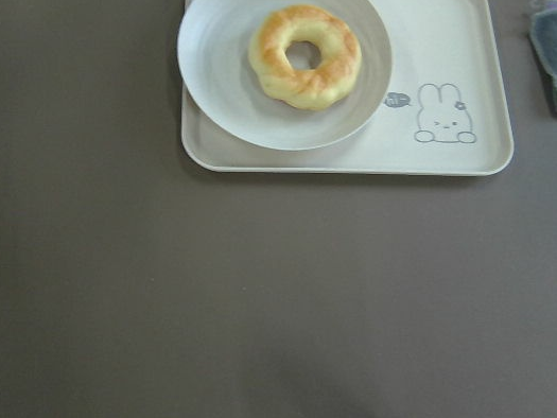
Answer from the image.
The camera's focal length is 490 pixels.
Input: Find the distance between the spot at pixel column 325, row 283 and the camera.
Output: Approximately 42.2 cm.
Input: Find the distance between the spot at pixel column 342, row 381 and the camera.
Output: Approximately 40.3 cm.
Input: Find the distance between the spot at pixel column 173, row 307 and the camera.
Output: Approximately 40.6 cm.
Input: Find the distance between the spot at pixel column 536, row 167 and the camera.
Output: Approximately 46.9 cm.
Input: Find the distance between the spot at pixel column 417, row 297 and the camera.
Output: Approximately 42.7 cm.
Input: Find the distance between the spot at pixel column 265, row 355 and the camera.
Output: Approximately 40.3 cm.
